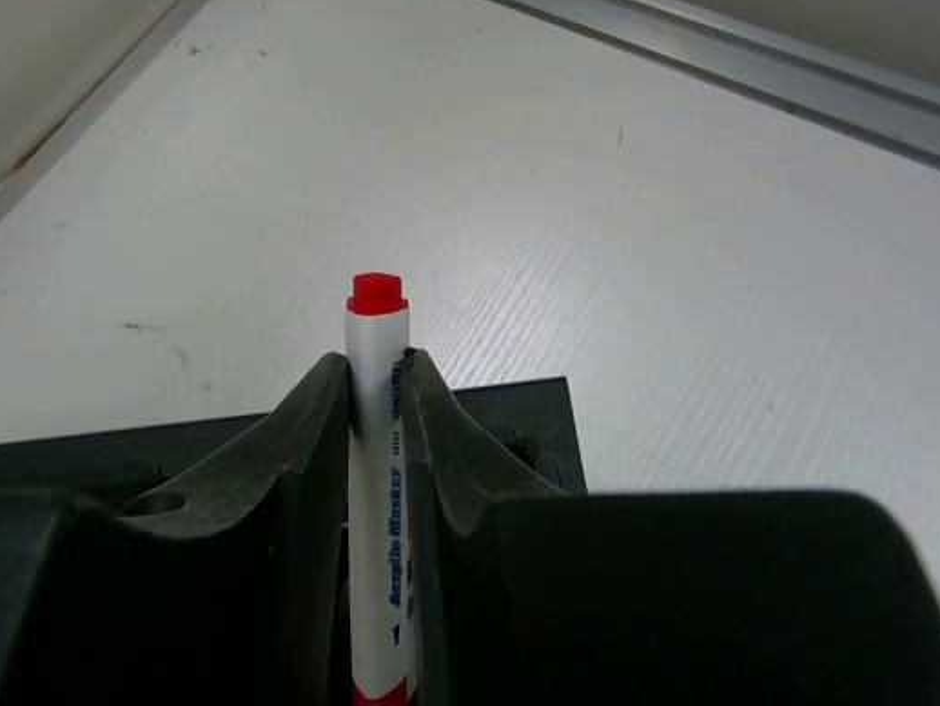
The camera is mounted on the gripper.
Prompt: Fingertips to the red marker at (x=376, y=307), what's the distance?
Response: ~16 mm.

